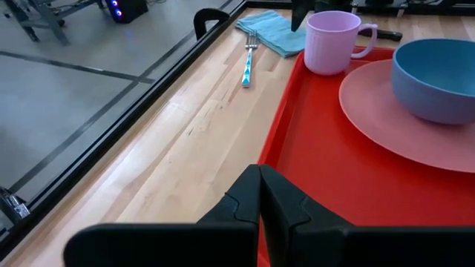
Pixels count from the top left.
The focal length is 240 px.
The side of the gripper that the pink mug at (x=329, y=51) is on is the right.
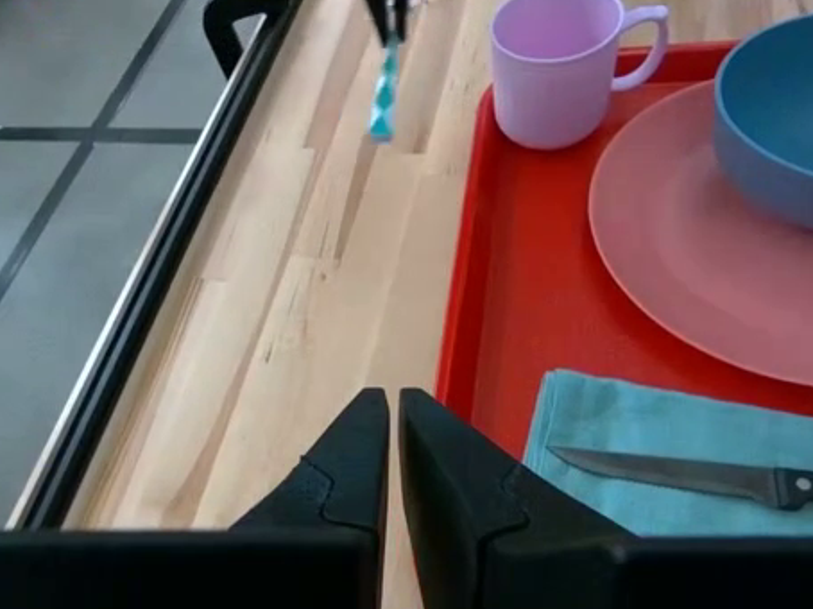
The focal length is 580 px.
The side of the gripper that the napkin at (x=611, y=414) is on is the right.
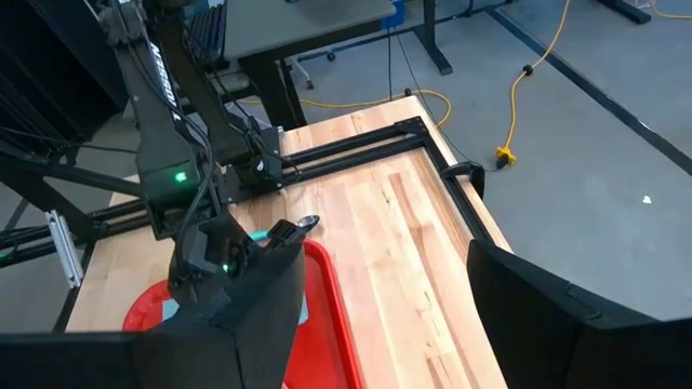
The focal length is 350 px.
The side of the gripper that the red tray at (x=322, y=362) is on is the left.
